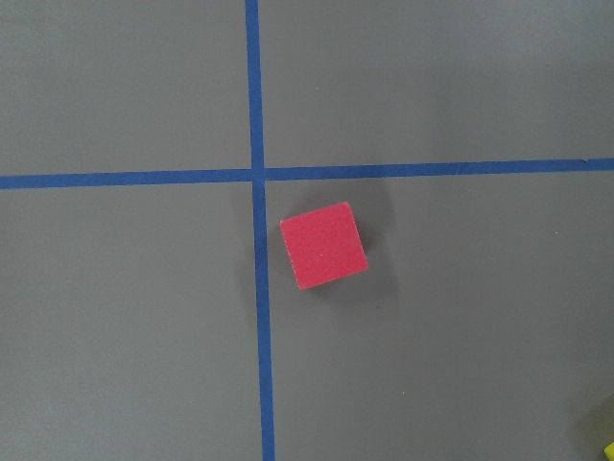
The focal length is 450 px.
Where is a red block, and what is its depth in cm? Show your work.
Location: (320, 237)
Edges: (289, 256), (358, 234)
Apparent size = √((358 - 289)² + (256 - 234)²) = 72 px
Physical size ≈ 4.9 cm
Distance = focal length × physical size / apparent size = 450 × 4.9 / 72 = 30.6 cm
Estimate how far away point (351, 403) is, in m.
0.355
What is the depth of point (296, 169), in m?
0.347
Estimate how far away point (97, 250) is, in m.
0.341
